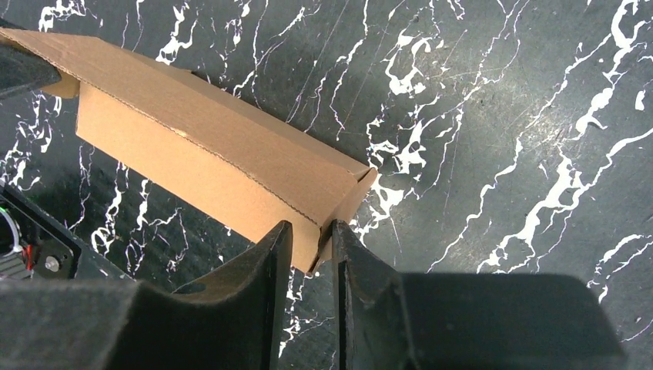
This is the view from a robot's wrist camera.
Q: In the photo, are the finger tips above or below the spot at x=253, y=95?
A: Below.
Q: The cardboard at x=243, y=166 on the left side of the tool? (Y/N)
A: Y.
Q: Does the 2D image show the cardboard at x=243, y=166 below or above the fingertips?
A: Above.
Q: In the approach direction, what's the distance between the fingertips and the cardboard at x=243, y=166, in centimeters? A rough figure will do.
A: 2
